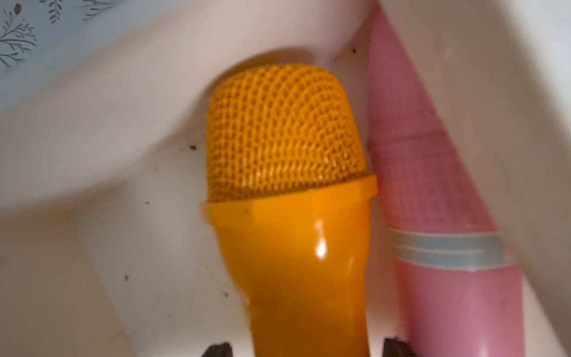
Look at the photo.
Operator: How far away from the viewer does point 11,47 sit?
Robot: 28.7 centimetres.
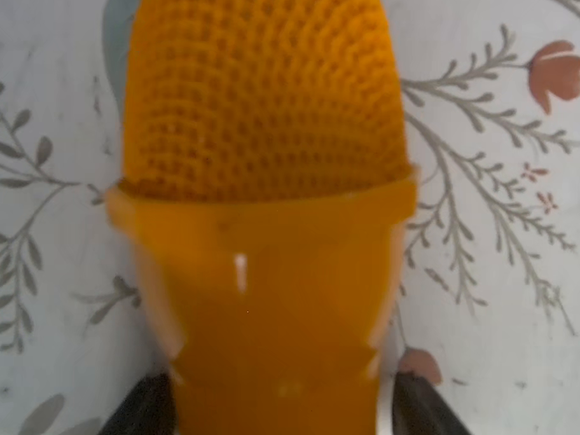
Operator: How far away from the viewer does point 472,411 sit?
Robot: 11.6 centimetres.
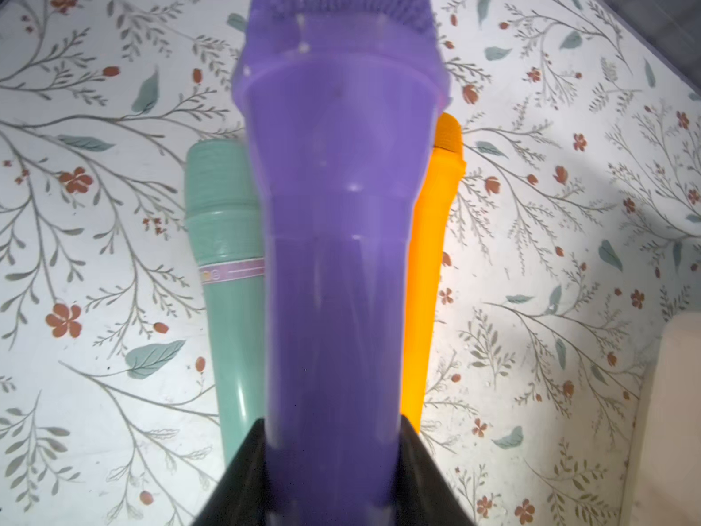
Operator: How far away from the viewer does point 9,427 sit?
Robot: 14.2 centimetres.
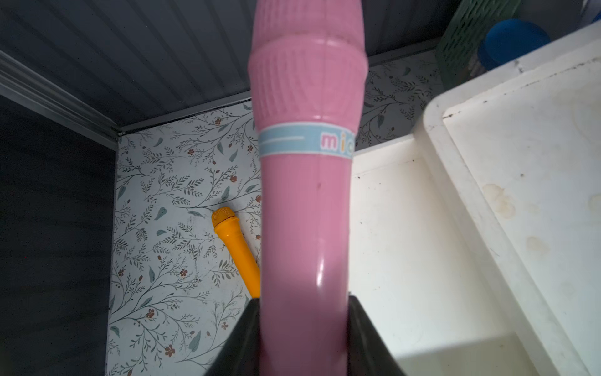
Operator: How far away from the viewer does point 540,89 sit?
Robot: 18.6 centimetres.
